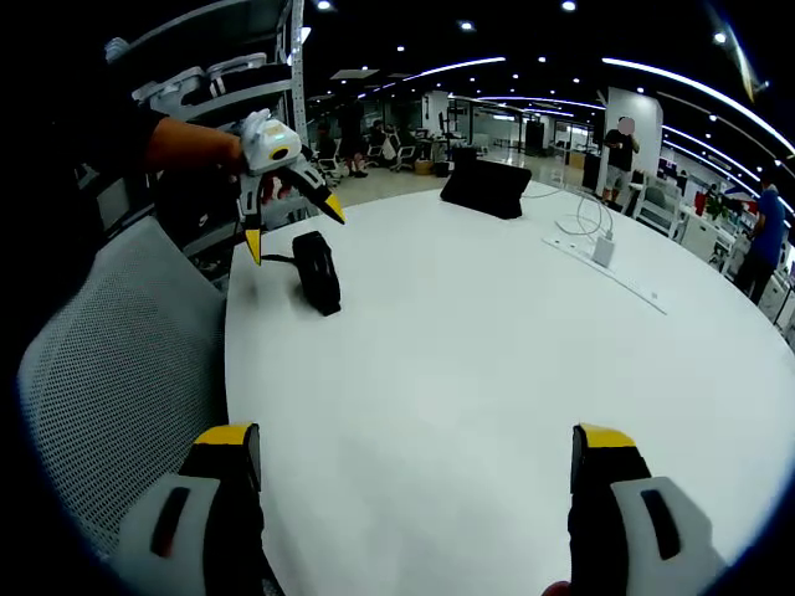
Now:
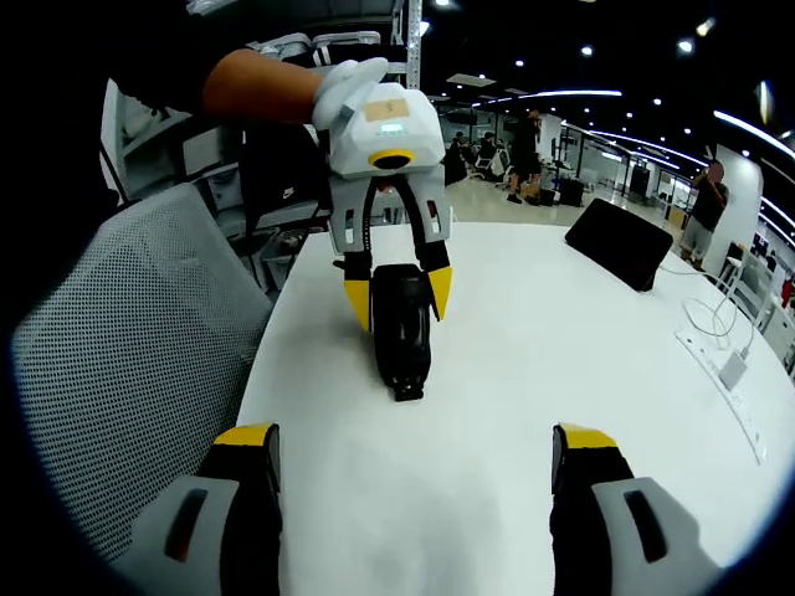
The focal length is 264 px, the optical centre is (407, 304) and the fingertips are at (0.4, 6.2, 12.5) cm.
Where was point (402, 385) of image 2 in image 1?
[325, 306]
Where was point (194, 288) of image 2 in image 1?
[167, 299]
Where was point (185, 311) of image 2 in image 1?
[159, 318]
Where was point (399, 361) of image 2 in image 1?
[318, 290]
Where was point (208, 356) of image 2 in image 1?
[182, 349]
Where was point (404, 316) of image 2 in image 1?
[315, 256]
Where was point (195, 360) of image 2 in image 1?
[173, 354]
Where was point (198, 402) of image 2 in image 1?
[180, 387]
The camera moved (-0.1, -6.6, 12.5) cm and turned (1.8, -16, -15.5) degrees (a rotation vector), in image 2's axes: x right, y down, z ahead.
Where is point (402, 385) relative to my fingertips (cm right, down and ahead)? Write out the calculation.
Match in image 1: (325, 306)
Lens distortion: small
Corrected for the turn = (325, 306) rotated by (-1.8, 16, 15.5) degrees = (402, 303)
Parallax in y = 303 − 385 = -82 px
Pixels from centre = 303 − 304 = -1 px
Depth = (focal length × move down − pixels from centre × move ahead) / parallax = (264 × (-6.6) − (-1) × 12.5) / (-82) = (-1742.4 − (-12.5)) / (-82) = -1729.9 / (-82) = 21.1 cm
Right of the camera = (x − centre x) × depth / focal length = (402 − 407) × 21.1 / 264 = -0.4 cm
Down from the camera = (y − centre y) × depth / focal length = (385 − 304) × 21.1 / 264 = 6.5 cm
From the fingertips = (right, down, depth) − fingertips = (-0.4, 6.5, 21.1) − (0.4, 6.2, 12.5) = (-0.8, 0.3, 8.6) cm
Would the fingertips close on that exact spot? no
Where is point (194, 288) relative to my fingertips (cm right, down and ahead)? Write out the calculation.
Match in image 1: (167, 299)
Lens distortion: too large to triangulate
Depth by eye ≈ 20.3 cm
Right of the camera ≈ -21.6 cm
Down from the camera ≈ -1.6 cm
From the fingertips = (right, down, depth) − fingertips = (-21.6, -1.6, 20.3) − (0.4, 6.2, 12.5) = (-22.0, -7.8, 7.8) cm
Would the fingertips close on that exact spot? no
